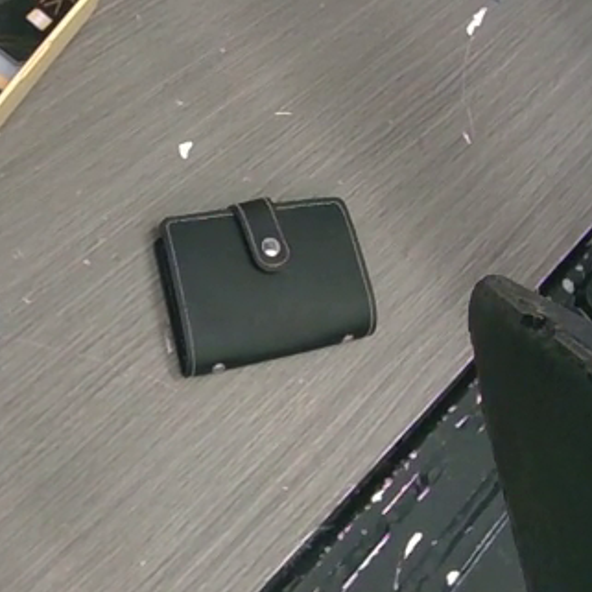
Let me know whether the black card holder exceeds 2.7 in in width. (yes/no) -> yes
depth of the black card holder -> 15.8 in
